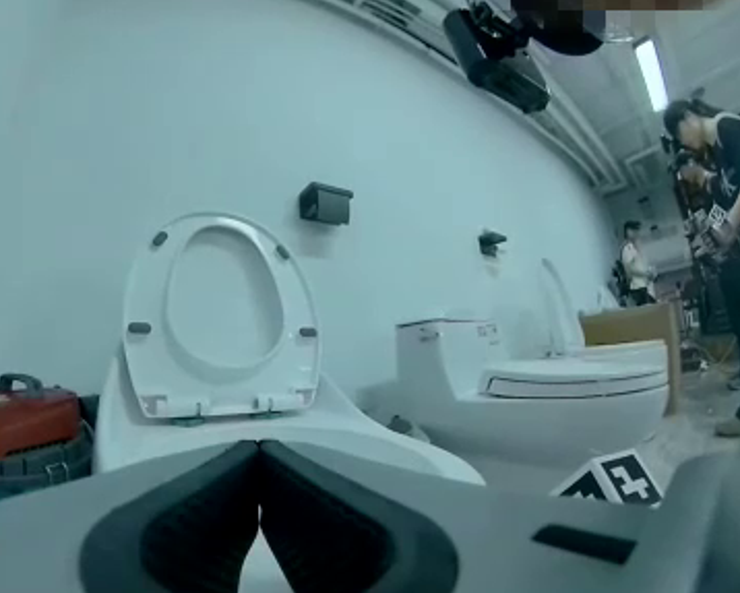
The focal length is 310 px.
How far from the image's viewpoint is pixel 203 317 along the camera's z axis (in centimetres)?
51.0

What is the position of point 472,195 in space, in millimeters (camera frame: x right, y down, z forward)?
(630, -591, 1909)

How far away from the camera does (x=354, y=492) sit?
3.02 inches

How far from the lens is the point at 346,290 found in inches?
46.44

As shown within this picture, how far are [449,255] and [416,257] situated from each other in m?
0.254

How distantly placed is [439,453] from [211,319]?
428mm

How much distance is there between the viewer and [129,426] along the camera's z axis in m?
0.347

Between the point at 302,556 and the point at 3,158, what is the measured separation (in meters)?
1.197

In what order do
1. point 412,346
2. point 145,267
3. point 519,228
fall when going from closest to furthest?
point 145,267
point 412,346
point 519,228

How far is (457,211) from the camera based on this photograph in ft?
5.792

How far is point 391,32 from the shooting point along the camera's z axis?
1.795 metres

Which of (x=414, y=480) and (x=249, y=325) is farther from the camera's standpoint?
(x=249, y=325)

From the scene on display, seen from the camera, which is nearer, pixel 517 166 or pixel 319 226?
pixel 319 226

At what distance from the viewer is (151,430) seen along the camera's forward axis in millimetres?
368

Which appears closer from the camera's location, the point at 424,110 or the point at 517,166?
the point at 424,110

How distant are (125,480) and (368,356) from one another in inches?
45.11

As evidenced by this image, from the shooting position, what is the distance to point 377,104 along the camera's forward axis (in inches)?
60.50

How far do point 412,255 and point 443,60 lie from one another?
5.605 feet

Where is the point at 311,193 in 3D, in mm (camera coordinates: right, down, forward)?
(-194, -368, 1070)

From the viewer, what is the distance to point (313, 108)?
1250 mm

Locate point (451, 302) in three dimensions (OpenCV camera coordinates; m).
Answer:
(0.393, 0.030, 1.579)

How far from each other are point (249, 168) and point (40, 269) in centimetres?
76.5

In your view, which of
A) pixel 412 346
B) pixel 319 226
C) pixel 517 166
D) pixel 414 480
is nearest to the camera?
pixel 414 480
